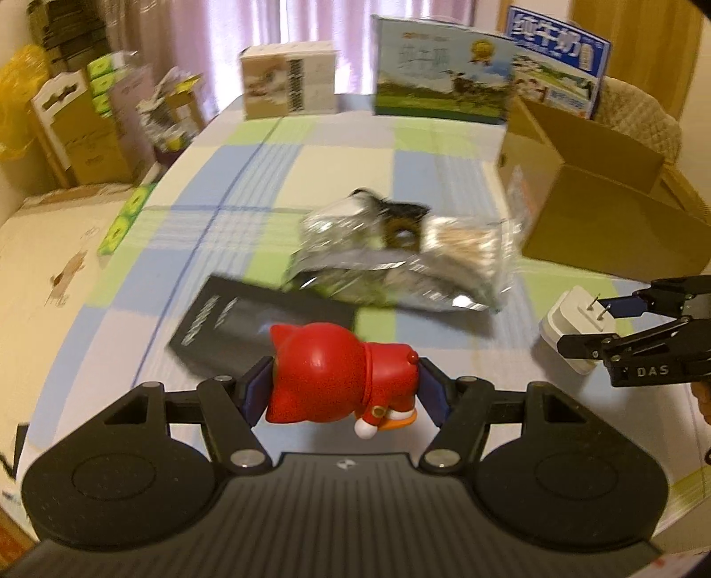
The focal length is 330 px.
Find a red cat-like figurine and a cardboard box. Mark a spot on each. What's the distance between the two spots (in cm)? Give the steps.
Red cat-like figurine: at (329, 376), depth ≈ 12.4 cm
Cardboard box: at (287, 79), depth ≈ 52.4 cm
Gap across the image ≈ 42.6 cm
Depth gap = 52.4 - 12.4 = 40.0 cm
Total distance = √(gap across the image² + depth gap²) = √(42.6² + 40.0²) = 58.4 cm
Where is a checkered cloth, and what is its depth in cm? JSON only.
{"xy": [225, 211], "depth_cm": 39.5}
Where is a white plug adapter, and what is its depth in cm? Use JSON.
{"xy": [576, 314], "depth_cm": 22.1}
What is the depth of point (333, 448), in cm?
21.9
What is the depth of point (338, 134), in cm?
53.4
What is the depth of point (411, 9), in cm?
106.5
